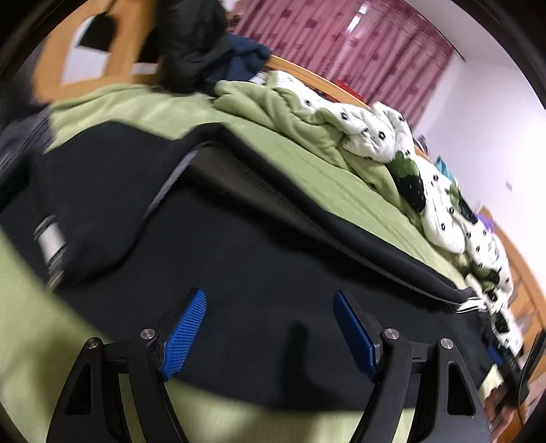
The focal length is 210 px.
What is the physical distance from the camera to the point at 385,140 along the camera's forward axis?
0.503 metres

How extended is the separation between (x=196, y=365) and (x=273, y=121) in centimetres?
60.2

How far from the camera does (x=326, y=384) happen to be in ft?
0.359

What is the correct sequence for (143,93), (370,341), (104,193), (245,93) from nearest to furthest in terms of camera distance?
(370,341), (104,193), (143,93), (245,93)

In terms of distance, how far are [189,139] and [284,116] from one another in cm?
47.0

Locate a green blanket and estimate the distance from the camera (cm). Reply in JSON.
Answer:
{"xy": [289, 116], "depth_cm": 52.0}

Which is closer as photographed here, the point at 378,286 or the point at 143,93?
the point at 378,286

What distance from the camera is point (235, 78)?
60.2 cm

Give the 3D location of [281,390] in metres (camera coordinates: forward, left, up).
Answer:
(0.101, -0.007, -0.091)

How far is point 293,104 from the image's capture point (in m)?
0.515

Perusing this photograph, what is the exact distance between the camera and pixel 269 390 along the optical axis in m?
0.099

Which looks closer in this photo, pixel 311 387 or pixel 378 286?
pixel 311 387

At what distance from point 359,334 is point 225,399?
7.8 centimetres

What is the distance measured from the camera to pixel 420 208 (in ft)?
1.861

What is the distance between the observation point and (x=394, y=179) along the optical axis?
0.576m

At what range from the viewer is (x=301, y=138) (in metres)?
0.540

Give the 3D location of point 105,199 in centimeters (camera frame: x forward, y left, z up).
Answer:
(12.7, 13.0, 2.9)

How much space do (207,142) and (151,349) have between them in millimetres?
150
